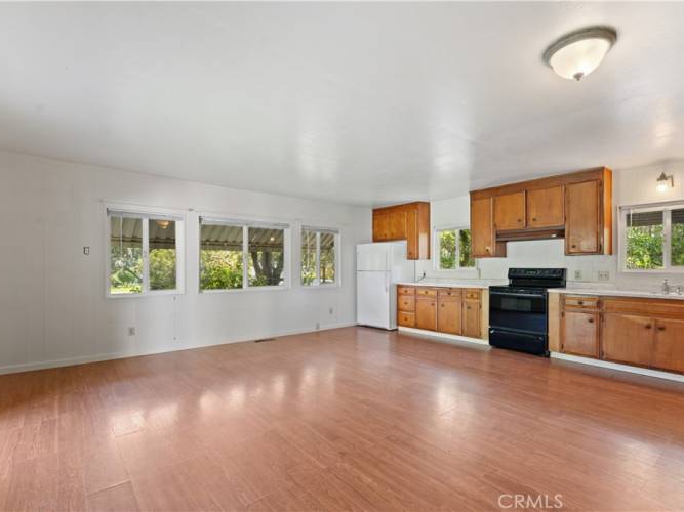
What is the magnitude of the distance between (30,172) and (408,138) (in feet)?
14.2

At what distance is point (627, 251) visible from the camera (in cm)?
447

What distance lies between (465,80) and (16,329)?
5.22m

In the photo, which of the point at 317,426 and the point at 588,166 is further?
the point at 588,166

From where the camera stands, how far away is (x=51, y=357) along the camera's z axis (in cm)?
431

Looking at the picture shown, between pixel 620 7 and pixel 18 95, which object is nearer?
pixel 620 7

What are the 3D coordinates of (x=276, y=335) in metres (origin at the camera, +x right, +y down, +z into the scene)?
(-1.12, 1.37, 6.14)

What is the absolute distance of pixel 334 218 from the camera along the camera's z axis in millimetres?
7047

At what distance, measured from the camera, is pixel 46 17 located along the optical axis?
183 centimetres

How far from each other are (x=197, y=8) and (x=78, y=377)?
4.00m

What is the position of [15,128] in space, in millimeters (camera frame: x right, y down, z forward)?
(-2998, -1174, 3375)

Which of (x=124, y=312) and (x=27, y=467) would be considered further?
(x=124, y=312)

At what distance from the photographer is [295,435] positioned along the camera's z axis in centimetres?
259

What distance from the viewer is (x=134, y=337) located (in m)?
4.84

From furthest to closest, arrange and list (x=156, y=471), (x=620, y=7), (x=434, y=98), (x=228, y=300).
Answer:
(x=228, y=300) → (x=434, y=98) → (x=156, y=471) → (x=620, y=7)

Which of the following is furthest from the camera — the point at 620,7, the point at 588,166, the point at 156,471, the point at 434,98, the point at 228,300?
the point at 228,300

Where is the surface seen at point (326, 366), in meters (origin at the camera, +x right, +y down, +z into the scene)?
(-0.18, 1.35, 4.35)

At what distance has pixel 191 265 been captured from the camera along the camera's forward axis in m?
5.32

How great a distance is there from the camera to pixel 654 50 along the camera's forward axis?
6.53 ft

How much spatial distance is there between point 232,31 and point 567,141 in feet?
10.7

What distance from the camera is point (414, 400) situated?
320 centimetres

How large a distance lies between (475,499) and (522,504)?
23 centimetres

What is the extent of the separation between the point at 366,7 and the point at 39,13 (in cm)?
161
